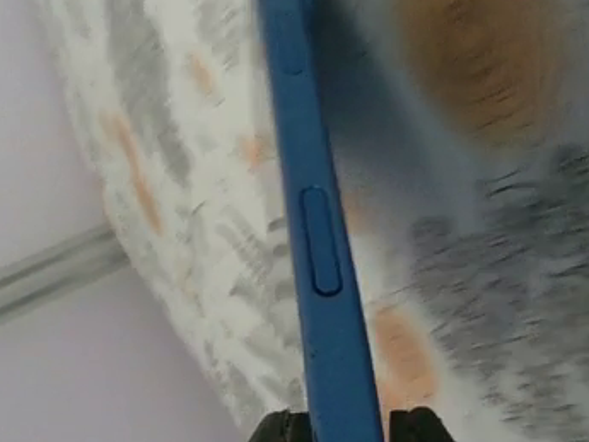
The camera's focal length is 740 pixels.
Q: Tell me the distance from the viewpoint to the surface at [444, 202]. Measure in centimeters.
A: 15.2 centimeters or so.
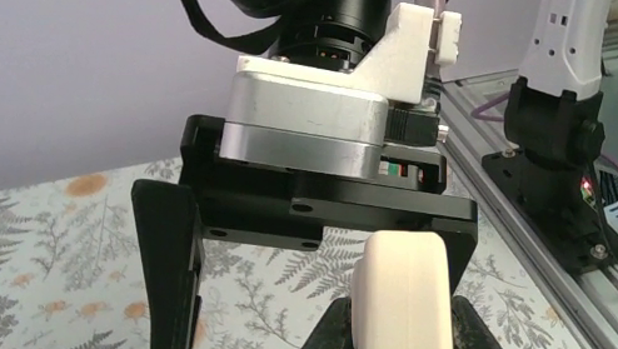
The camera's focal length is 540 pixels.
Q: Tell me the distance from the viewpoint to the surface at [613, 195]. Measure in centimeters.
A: 55.6 centimeters or so.
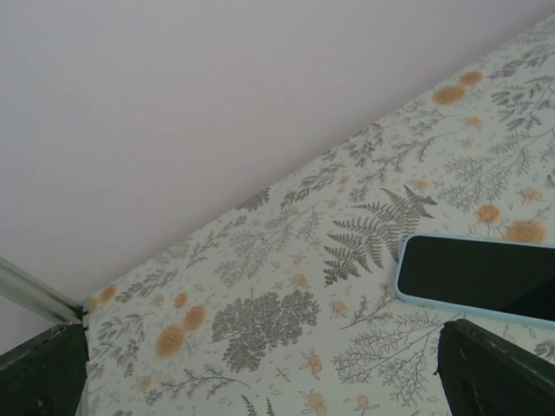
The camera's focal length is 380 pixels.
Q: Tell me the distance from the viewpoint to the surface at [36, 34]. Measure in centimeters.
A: 34.9 centimeters or so.
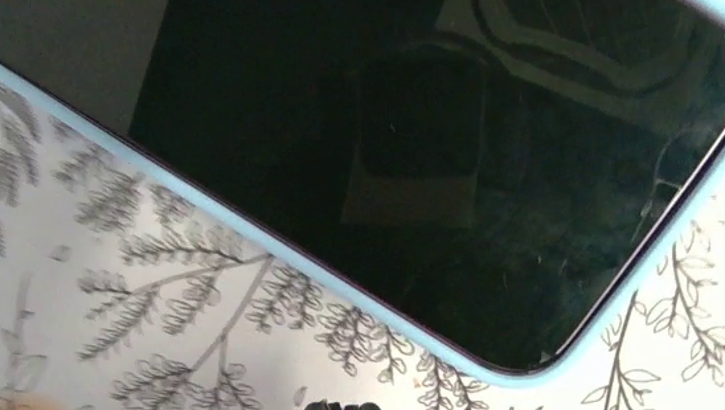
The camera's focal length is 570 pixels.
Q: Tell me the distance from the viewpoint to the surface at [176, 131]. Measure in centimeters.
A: 10.3 centimeters or so.
